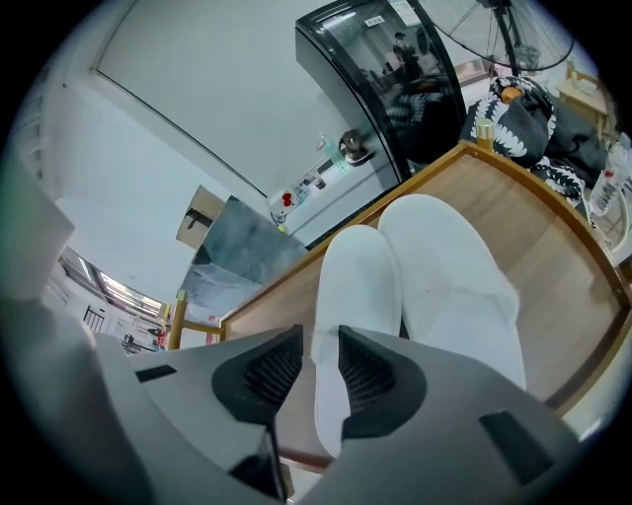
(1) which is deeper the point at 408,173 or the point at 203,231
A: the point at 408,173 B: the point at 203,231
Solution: B
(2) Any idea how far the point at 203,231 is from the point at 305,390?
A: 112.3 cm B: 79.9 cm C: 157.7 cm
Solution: A
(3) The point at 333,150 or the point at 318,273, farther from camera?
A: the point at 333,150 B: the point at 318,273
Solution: A
